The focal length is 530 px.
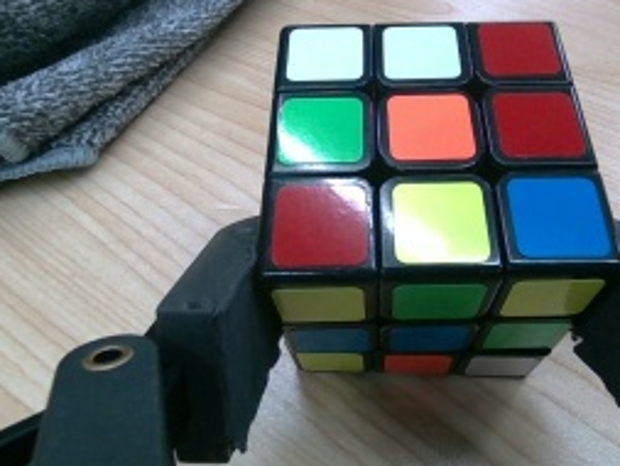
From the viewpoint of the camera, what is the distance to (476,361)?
11.6cm

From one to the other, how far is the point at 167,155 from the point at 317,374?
94 millimetres

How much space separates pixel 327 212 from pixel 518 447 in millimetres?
73

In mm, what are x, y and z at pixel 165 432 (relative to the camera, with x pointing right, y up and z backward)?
(-14, -20, -57)

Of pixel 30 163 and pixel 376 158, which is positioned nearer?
pixel 376 158

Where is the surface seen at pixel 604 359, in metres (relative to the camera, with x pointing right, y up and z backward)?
(0.048, -0.021, -0.082)

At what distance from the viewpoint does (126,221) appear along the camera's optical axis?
0.166 metres

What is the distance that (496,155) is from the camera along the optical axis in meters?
0.081

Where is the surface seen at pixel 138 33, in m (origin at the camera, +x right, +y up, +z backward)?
(-0.060, 0.072, -0.198)

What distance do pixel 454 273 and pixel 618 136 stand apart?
0.134m

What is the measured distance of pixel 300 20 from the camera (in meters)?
0.231

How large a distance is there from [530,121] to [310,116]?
0.037m

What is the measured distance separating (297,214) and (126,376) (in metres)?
0.032

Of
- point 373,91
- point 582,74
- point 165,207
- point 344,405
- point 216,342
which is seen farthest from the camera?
point 582,74

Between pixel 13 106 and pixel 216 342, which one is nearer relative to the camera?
pixel 216 342

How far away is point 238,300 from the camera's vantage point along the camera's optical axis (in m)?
0.075

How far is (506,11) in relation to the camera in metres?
0.225

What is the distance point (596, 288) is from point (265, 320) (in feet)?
0.167

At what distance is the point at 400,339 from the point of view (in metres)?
0.102

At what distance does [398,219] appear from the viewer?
0.078 m

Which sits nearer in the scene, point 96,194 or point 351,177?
point 351,177

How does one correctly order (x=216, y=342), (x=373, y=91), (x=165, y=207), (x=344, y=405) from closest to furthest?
1. (x=216, y=342)
2. (x=373, y=91)
3. (x=344, y=405)
4. (x=165, y=207)

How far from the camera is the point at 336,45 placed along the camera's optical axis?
97 mm
